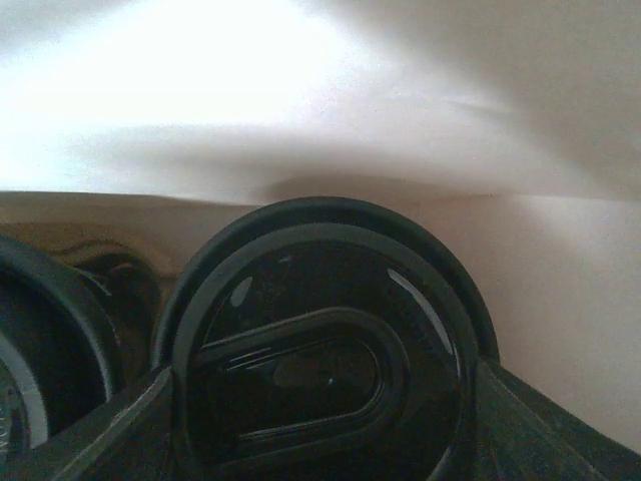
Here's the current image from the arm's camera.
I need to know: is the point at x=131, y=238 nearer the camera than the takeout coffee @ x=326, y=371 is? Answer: No.
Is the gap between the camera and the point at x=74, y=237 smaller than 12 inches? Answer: Yes.
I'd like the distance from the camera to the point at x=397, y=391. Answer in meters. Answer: 0.092 meters.
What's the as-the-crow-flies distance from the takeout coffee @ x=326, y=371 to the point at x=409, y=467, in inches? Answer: 1.2 inches.
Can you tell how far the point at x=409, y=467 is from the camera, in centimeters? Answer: 9.3 centimeters.
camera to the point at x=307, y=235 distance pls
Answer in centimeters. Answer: 9.3 centimeters.
